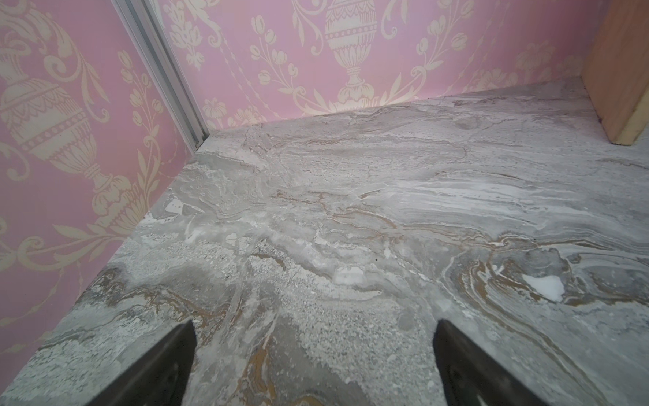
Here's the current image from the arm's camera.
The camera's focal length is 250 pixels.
depth of the point at 358,12
(Unit: centimetres)
Answer: 36.7
I want to know how far the point at 487,270 is from the camera. (Unit: centimetres)
Answer: 18.5
Give the depth of the point at 537,165 relative to the camera. (Unit: centimetres)
Answer: 25.5
Depth order question: does the point at 274,0 come after the point at 69,184 going away from the camera?
Answer: yes
I need to know which of the point at 26,273 and the point at 493,325 is farther from the camera.
Answer: point at 26,273
Please determine how far apart the point at 26,273 and the point at 69,184 are. (Unit: centimetres)
Answer: 9.6
So how far is the point at 493,325 from the point at 537,165, in centimetres?
Answer: 17.8
